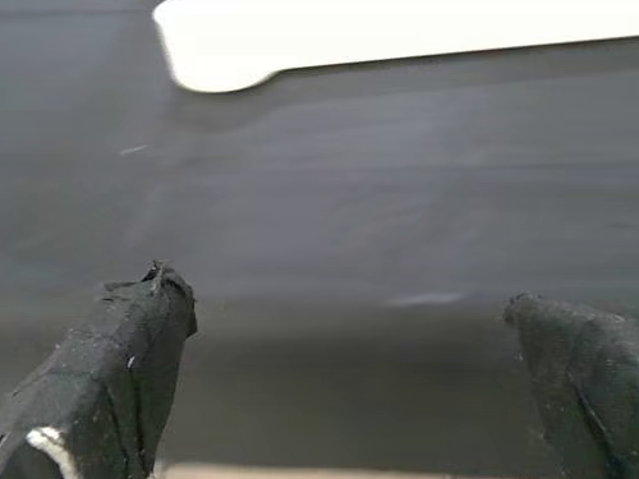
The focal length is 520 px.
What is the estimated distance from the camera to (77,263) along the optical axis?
0.595 ft

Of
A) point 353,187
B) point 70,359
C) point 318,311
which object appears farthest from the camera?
point 353,187

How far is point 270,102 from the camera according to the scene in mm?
253

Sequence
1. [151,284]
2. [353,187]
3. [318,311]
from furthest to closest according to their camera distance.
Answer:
[353,187] → [318,311] → [151,284]

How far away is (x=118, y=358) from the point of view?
70mm

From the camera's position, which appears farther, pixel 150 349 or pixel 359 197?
pixel 359 197

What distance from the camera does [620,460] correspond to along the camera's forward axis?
70 mm

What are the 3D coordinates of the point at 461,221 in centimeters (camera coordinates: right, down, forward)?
(5.2, -0.7, 18.9)

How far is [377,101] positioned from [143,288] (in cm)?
18.5

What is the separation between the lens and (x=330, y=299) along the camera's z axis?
167mm

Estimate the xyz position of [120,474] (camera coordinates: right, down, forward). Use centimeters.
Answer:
(-2.7, 3.2, 7.0)

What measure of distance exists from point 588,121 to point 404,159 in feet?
0.287

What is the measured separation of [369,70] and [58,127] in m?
0.156

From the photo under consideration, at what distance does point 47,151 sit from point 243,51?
103mm

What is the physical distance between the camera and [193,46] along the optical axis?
0.816 ft

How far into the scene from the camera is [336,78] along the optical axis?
26.5cm

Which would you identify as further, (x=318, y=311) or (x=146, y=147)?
(x=146, y=147)

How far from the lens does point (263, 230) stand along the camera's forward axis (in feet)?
0.626

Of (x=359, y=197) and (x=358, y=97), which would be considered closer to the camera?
(x=359, y=197)

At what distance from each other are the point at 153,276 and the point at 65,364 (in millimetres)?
31

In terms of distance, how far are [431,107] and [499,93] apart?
1.39 inches

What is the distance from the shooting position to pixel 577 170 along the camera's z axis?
0.677ft

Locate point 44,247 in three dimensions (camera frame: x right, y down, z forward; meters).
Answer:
(-0.100, 0.003, 0.188)
